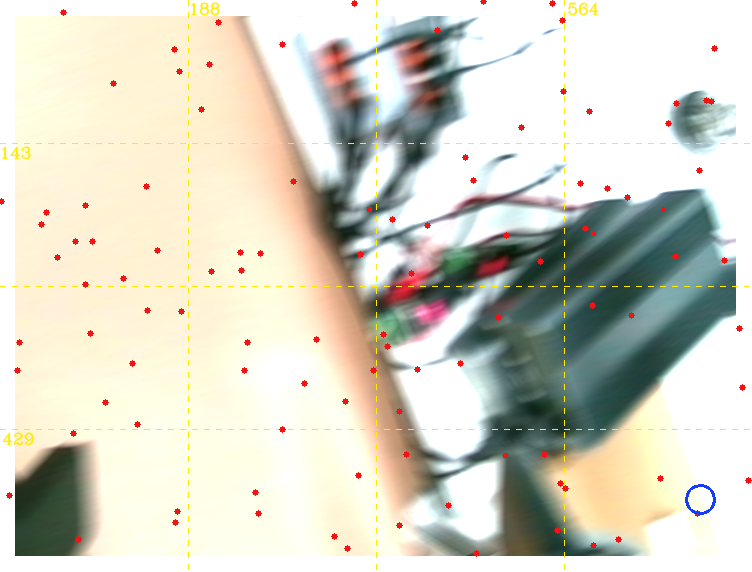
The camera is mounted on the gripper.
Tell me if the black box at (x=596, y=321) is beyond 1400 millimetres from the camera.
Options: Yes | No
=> No
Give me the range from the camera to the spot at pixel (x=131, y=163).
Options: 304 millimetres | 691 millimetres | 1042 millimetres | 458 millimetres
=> 458 millimetres
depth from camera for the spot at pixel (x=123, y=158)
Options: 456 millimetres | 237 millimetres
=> 456 millimetres
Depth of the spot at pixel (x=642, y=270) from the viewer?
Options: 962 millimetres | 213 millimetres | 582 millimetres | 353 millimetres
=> 582 millimetres
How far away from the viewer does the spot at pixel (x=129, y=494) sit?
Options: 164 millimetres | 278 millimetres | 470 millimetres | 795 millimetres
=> 470 millimetres
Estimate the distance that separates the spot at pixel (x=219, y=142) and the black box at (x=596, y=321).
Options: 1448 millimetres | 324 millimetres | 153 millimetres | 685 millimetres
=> 324 millimetres
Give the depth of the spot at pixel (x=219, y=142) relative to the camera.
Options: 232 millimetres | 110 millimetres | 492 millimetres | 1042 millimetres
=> 492 millimetres
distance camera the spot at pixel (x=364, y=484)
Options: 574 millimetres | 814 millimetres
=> 574 millimetres
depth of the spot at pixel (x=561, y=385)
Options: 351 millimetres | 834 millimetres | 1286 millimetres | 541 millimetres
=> 541 millimetres
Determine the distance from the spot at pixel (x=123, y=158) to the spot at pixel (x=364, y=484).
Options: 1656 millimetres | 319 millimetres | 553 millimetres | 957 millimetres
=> 319 millimetres
